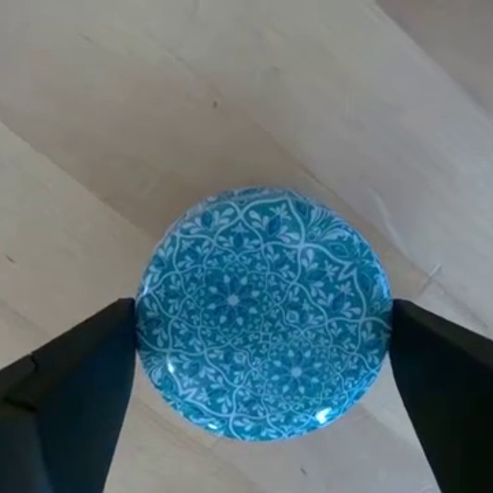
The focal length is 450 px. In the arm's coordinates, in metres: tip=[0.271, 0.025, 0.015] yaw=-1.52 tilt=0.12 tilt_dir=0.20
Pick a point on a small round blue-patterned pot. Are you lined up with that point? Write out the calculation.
Small round blue-patterned pot: at (264, 296)
Spot straight below the gripper: (268, 319)
Offset right in the image ≈ -0.001 m
Offset up in the image ≈ 0.010 m
Image right, in the arm's axes = (cos(yaw), sin(yaw)) = (cos(-1.52), sin(-1.52)) = (0.051, -0.999)
Image up, in the arm's axes = (-sin(yaw), cos(yaw)) = (0.999, 0.051)
Move = offset right × image right + offset up × image up = -0.001 × (0.051, -0.999) + 0.010 × (0.999, 0.051) = (0.010, 0.002) m
Goal = tip + move = (0.271, 0.025) + (0.010, 0.002) = (0.281, 0.027) m
Distance to move = √(0.010² + 0.002²) = 0.010 m
Lined up (within 0.02 m)? 0.010 < 0.02, so yes
